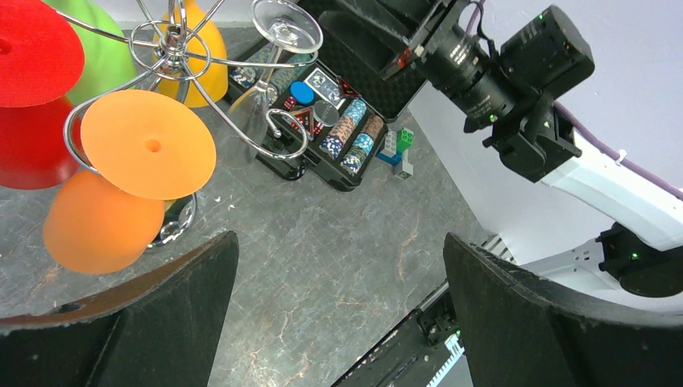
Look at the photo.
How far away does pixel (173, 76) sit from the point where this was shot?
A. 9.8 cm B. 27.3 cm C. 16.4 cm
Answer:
B
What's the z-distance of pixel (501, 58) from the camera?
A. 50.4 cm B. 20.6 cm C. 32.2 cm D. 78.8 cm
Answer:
C
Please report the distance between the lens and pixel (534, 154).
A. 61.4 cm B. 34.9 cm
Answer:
B
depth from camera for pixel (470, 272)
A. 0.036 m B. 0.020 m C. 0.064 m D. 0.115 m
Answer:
D
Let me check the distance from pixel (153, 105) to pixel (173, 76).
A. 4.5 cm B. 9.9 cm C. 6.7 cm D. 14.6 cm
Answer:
C
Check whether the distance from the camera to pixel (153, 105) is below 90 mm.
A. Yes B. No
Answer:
B
